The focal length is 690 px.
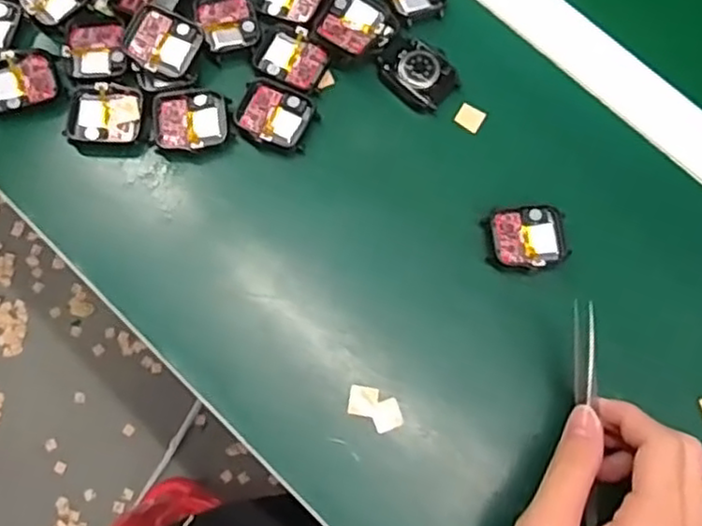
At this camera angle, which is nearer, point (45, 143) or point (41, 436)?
point (45, 143)

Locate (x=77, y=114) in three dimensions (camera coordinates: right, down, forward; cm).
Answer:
(-16.1, -8.7, 40.7)

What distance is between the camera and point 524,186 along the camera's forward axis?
420mm

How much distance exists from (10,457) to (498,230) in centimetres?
93.9

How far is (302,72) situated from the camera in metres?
0.422

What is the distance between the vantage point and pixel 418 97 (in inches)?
16.73

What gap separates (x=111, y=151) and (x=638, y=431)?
1.067 feet

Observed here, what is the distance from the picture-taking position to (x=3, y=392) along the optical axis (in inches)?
42.23

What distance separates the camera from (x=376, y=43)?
1.400 feet

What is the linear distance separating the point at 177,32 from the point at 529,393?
0.963 feet

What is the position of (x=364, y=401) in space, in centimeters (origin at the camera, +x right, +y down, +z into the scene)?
(0.7, 7.6, 37.7)

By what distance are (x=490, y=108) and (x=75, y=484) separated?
90.2 centimetres

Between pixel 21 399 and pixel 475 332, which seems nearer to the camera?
pixel 475 332

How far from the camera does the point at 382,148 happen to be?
42.1 cm

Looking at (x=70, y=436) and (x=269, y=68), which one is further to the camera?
(x=70, y=436)

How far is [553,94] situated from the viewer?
433 mm

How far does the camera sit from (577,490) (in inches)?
12.90

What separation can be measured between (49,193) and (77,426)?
761 mm

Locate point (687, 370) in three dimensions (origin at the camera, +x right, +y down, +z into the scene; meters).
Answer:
(0.190, 0.060, 0.391)

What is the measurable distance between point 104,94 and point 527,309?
0.279 meters

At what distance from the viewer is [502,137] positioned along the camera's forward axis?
0.425 metres
